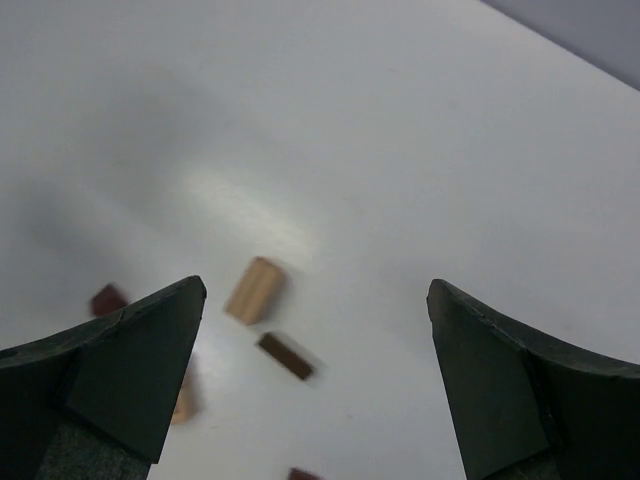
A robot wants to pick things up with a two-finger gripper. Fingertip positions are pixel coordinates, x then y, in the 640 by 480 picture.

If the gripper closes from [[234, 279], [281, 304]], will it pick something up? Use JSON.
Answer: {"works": true}

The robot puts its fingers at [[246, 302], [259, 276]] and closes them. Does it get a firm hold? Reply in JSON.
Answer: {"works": false, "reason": "too_narrow"}

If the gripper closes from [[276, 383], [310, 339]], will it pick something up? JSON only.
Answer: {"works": true}

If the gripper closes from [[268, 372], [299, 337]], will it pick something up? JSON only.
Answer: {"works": true}

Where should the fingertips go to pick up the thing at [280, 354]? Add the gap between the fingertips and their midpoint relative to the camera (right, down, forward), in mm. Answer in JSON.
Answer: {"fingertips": [[274, 372], [297, 340]], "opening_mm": 40, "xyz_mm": [-43, 121, 402]}

